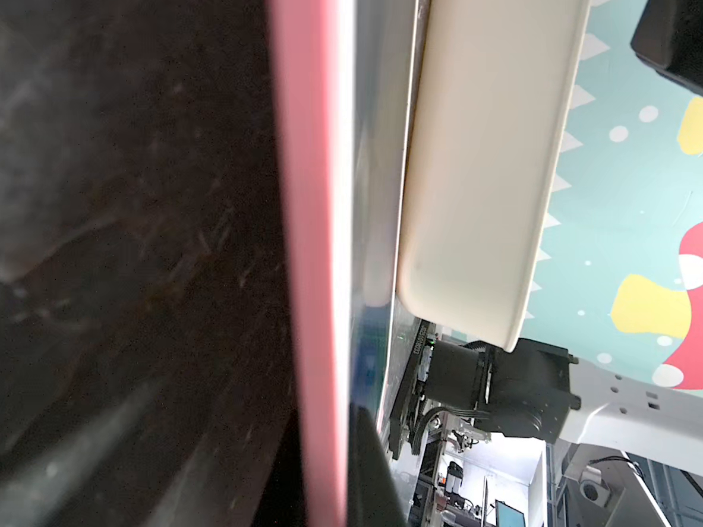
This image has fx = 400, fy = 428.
Operator: For this image, determine the depth of the point at (677, 266). Give it in cm. Return JSON.
Robot: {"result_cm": 60.4}
Operator: Find the depth of the point at (177, 341). Give it in cm. Return JSON.
Robot: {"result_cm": 8.1}
Operator: Is the point at (590, 234) farther from the camera than the point at (169, 420)? Return JSON.
Robot: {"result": true}
